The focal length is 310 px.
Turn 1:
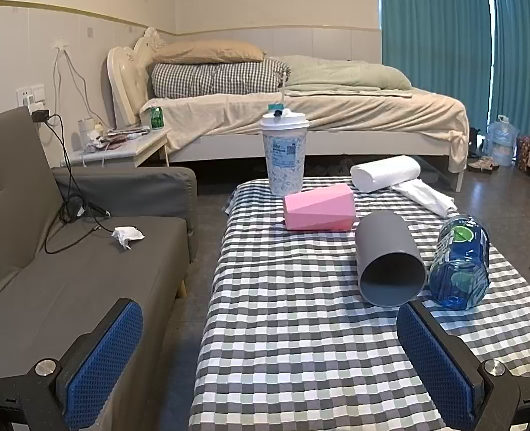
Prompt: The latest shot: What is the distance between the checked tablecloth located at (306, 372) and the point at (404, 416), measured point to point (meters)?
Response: It's about 0.091 m.

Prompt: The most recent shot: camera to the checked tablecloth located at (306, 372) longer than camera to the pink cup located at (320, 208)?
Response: No.

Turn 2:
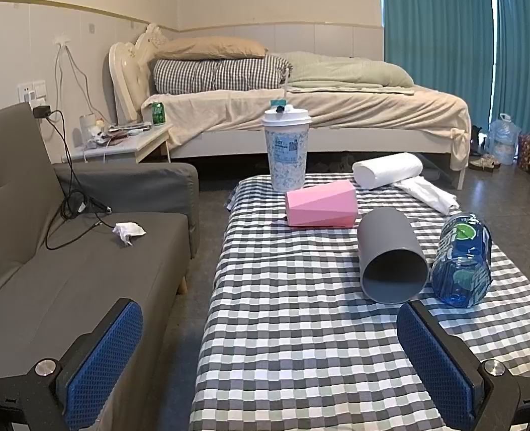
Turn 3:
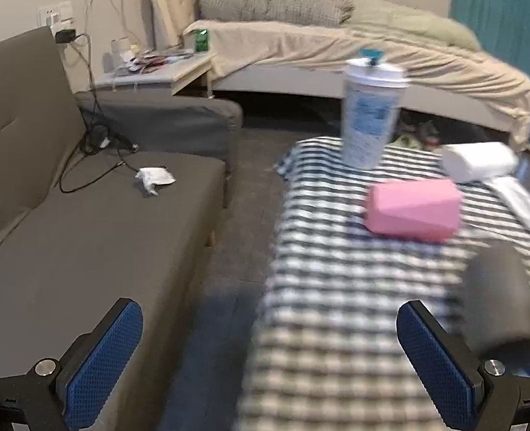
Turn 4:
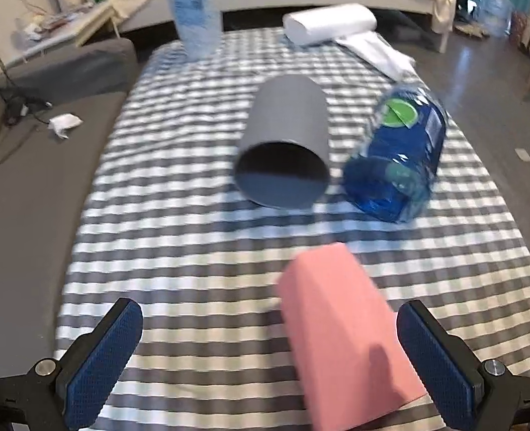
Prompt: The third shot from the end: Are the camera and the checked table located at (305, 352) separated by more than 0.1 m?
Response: Yes.

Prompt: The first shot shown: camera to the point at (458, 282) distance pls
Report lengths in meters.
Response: Looks like 0.266 m.

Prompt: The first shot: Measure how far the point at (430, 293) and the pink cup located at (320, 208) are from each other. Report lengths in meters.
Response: I'd say 0.188 m.

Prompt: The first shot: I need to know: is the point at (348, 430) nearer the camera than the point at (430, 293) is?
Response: Yes.

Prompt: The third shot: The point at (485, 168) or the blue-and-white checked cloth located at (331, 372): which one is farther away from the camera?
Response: I think the point at (485, 168).

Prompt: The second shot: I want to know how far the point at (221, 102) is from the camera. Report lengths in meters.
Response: It's 1.612 m away.

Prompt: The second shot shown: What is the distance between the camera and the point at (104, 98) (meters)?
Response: It's roughly 1.463 m from the lens.

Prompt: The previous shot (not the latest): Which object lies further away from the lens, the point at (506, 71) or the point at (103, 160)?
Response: Looks like the point at (506, 71).

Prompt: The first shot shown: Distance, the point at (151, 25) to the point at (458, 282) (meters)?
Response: About 2.652 m, straight-line.

